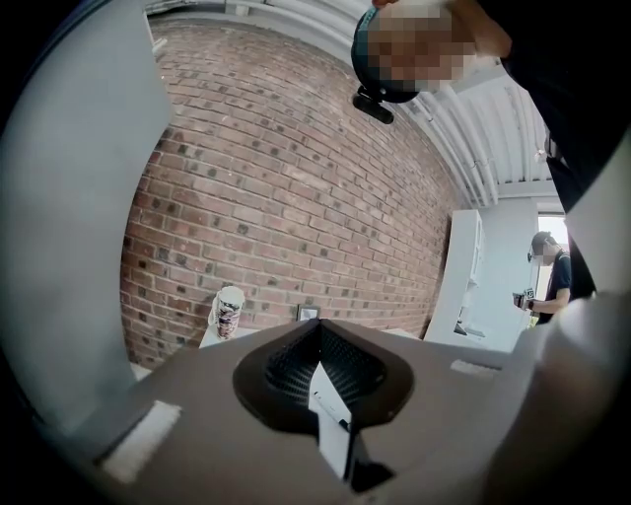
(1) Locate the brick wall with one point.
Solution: 295,178
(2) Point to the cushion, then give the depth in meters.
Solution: Can't see any cushion
